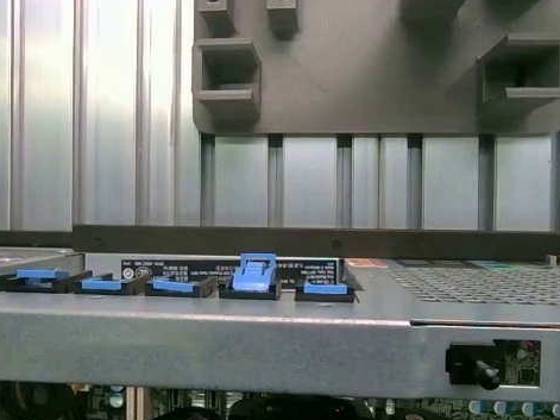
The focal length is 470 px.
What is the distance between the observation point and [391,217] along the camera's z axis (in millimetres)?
270

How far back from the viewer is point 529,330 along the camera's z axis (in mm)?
99

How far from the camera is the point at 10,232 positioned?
0.917ft

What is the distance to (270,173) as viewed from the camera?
277mm

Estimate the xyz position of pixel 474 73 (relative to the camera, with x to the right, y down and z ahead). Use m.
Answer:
(0.109, -0.076, 0.265)

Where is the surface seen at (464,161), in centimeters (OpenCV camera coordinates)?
(10.5, -2.8, 26.9)

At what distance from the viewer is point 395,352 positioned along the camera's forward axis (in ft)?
0.329

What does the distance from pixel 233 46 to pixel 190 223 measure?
4.06 inches

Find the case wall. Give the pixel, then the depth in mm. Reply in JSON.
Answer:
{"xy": [249, 343], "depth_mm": 102}

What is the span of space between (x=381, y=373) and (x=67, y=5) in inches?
11.37

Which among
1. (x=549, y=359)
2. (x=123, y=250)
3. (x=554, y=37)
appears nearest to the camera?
(x=549, y=359)

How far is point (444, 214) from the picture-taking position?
0.268m

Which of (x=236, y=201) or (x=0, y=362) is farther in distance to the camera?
(x=236, y=201)

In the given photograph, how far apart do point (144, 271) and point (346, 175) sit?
12.7 centimetres

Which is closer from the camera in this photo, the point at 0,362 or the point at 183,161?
the point at 0,362

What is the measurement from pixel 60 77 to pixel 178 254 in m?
0.133

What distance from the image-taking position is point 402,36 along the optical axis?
0.267 meters

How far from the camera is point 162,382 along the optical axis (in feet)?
0.338
